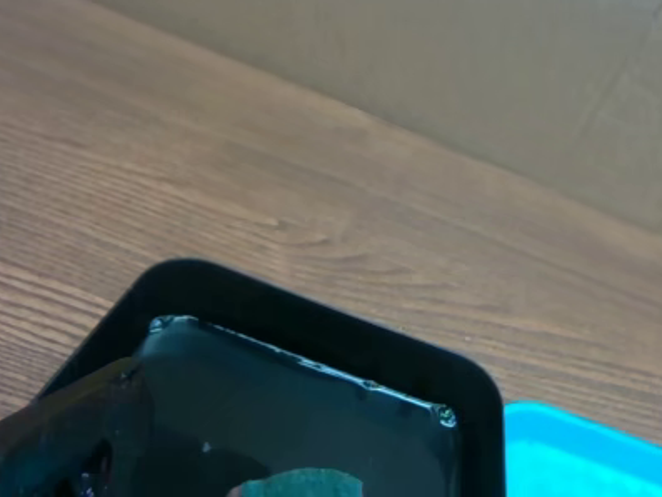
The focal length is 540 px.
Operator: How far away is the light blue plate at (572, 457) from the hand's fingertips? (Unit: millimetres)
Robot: 264 mm.
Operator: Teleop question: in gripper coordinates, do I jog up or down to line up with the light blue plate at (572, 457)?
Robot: Down.
